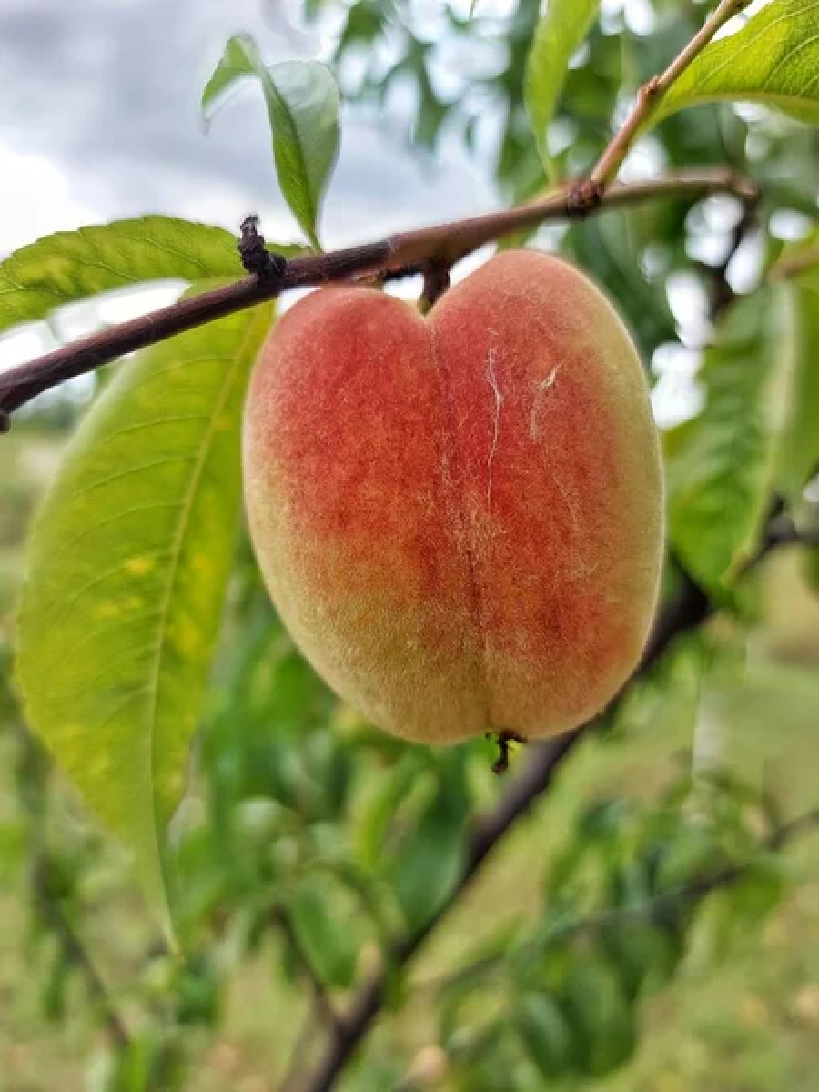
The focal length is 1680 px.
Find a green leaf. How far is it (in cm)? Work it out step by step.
Location: (139, 577)
Edge pixels: (150, 894), (182, 337)
Span in pixels = √((182 − 150)² + (894 − 337)²) = 558 px
True span ≈ 8.3 cm
Distance = focal length × true span ÷ span in pixels = 1680 × 8.3 ÷ 558 = 25.0 cm
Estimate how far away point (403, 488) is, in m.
0.213
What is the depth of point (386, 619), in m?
0.214
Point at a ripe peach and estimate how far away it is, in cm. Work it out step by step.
Location: (459, 499)
Edge pixels: (415, 310), (503, 728)
Span in pixels = √((503 − 415)² + (728 − 310)²) = 427 px
True span ≈ 5.5 cm
Distance = focal length × true span ÷ span in pixels = 1680 × 5.5 ÷ 427 = 21.6 cm
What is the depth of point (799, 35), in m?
0.214
